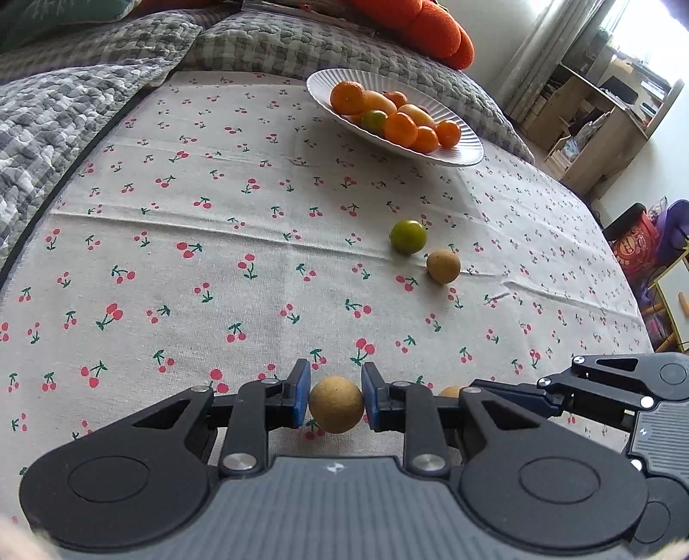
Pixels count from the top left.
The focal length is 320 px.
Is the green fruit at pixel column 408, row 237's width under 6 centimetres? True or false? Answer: True.
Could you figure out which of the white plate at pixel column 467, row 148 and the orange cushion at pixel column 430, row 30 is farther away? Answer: The orange cushion.
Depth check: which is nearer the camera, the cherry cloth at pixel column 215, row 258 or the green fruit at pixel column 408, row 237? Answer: The cherry cloth.
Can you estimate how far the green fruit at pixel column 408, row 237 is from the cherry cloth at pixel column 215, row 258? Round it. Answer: ~14 centimetres.
